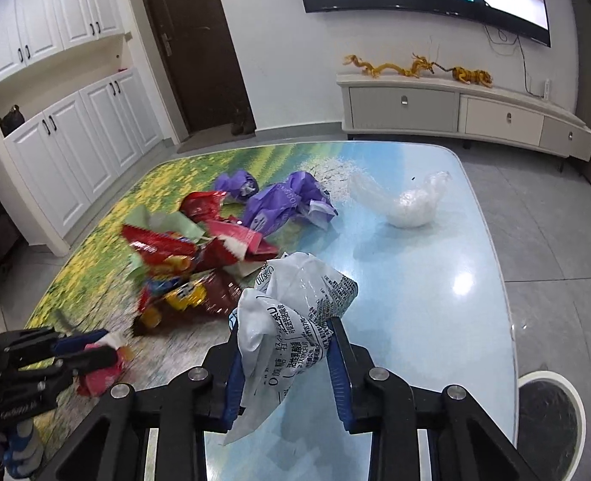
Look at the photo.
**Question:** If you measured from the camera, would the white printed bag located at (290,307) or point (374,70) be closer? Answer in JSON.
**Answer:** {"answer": "white printed bag located at (290,307)"}

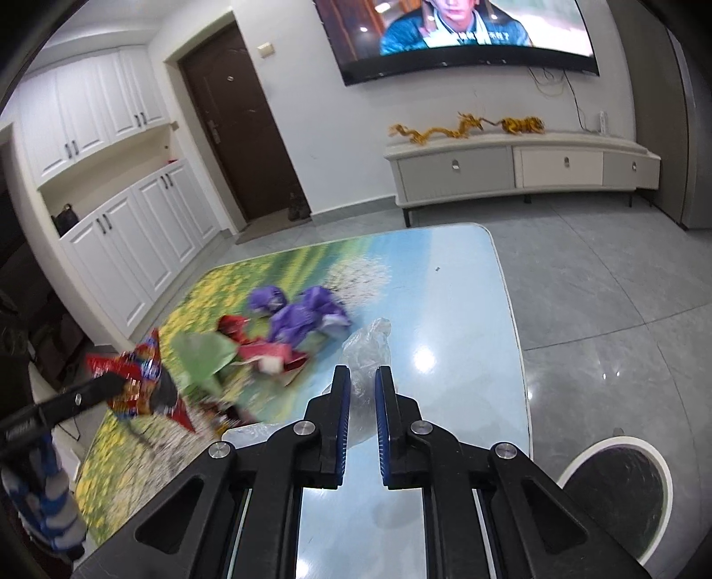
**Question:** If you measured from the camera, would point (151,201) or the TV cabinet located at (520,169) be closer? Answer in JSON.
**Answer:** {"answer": "TV cabinet located at (520,169)"}

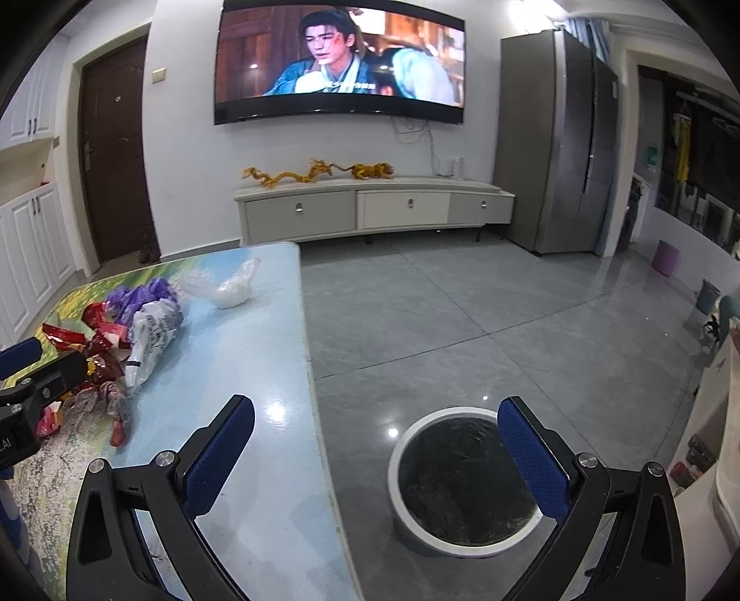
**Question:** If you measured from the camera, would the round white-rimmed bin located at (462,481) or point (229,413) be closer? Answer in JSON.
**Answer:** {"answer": "point (229,413)"}

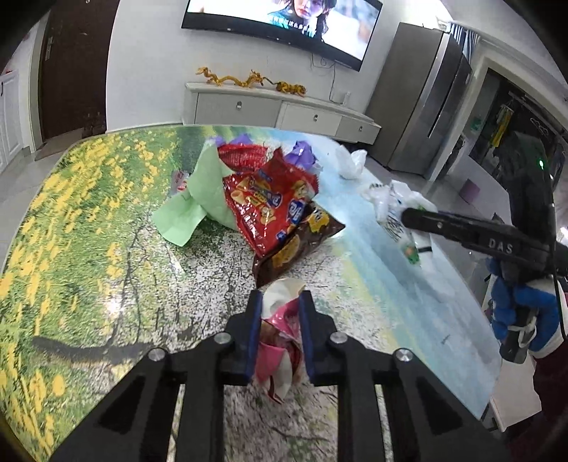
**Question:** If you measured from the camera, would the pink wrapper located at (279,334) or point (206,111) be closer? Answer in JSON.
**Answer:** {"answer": "pink wrapper located at (279,334)"}

